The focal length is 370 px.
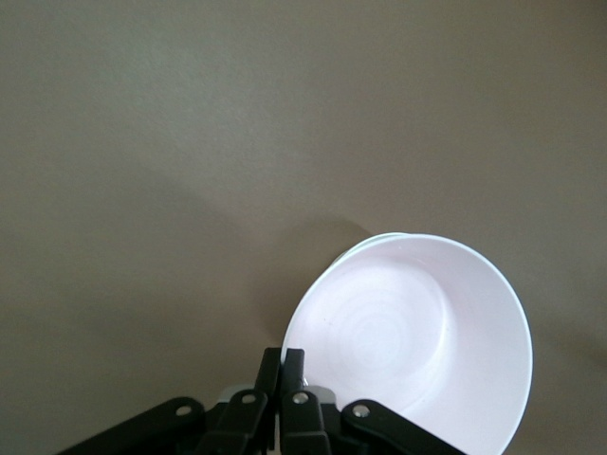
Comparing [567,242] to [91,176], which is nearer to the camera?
[91,176]

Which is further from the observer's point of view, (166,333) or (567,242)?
(567,242)

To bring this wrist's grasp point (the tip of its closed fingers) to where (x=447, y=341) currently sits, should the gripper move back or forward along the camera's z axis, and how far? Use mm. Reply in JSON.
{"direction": "forward", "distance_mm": 38}

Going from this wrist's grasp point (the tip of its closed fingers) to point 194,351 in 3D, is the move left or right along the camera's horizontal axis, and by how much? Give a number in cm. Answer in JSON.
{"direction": "left", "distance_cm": 7.7}

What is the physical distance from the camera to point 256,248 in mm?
291

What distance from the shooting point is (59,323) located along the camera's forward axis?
26.3 cm

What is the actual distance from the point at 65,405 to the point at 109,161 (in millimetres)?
181

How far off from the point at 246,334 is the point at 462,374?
166mm

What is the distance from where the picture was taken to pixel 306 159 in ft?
0.966

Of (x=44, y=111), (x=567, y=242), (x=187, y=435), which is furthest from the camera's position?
(x=567, y=242)

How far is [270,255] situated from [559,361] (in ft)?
1.019

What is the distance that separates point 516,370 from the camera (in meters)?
0.174

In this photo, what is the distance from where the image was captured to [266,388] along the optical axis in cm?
12.7

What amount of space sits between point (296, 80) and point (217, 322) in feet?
0.657

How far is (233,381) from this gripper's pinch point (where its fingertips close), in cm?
15.0

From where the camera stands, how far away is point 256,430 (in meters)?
0.103

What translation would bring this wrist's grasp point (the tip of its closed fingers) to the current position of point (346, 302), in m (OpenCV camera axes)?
(0.032, -0.024, 0.035)

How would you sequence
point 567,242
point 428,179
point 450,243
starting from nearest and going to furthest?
point 450,243
point 428,179
point 567,242

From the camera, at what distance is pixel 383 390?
20.3 centimetres

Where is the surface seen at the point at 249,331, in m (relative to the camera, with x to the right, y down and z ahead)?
(-0.045, 0.080, 0.295)

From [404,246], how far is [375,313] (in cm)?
4.6

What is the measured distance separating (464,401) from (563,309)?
247mm

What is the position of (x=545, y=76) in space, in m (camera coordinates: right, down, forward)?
(0.220, -0.143, 0.335)

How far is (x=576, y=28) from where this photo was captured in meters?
0.337

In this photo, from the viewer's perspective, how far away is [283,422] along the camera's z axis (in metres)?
0.103

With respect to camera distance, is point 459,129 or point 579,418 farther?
point 579,418

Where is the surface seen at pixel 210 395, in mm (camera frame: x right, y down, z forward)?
(-77, 131, 291)
